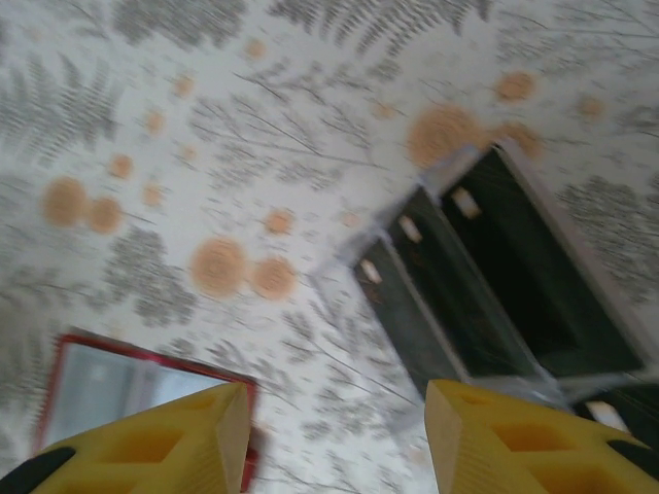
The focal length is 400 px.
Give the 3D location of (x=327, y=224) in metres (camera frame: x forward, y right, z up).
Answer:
(0.267, -0.003, 0.014)

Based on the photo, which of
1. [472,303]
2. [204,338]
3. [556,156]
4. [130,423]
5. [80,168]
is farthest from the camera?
[80,168]

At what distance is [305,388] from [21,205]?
276 mm

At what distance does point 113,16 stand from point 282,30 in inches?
5.97

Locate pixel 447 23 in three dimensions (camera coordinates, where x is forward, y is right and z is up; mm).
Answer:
(267, 77, 150)

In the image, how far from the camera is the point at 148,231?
295mm

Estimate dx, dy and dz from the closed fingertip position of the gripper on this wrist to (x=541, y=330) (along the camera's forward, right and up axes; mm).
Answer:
(50, 74, 5)

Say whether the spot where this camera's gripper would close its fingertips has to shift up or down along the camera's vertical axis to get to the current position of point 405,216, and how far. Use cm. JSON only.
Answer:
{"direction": "up", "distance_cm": 4.9}

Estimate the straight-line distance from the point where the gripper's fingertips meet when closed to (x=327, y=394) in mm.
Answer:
169

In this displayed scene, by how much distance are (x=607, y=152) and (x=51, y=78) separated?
41.9 centimetres

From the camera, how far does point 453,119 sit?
0.846 ft

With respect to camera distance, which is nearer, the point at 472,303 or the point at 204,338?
the point at 472,303

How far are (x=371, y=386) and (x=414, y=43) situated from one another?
0.744 feet

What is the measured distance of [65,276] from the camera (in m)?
0.306

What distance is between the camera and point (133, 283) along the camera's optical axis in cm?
29.2

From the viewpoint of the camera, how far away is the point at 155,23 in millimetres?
318

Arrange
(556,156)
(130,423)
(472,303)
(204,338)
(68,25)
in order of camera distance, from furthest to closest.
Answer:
(68,25)
(204,338)
(556,156)
(472,303)
(130,423)

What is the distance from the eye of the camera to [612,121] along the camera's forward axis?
0.237 metres

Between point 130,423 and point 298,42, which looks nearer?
point 130,423

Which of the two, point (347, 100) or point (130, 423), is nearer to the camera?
point (130, 423)

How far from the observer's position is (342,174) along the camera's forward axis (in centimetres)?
26.9

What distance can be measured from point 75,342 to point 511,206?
0.310m

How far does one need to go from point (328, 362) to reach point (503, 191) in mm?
159

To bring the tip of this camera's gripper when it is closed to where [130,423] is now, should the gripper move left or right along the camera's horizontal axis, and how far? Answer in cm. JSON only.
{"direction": "left", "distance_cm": 3.7}

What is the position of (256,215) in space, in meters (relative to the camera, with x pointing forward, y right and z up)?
(0.278, -0.052, 0.021)

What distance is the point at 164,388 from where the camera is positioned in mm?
276

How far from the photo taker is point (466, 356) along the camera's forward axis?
0.174m
